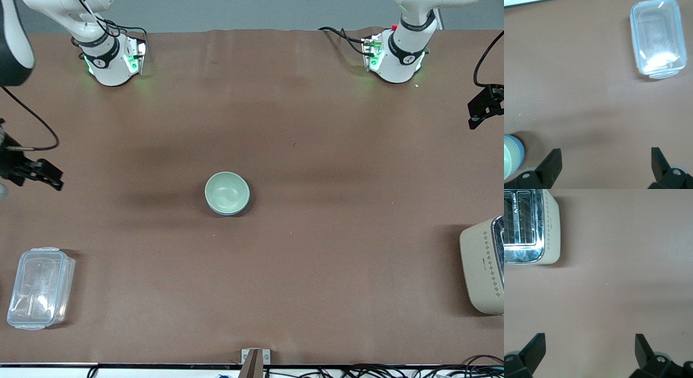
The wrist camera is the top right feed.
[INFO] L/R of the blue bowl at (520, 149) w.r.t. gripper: Left.
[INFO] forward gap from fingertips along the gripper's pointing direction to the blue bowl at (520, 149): 29.7 centimeters.
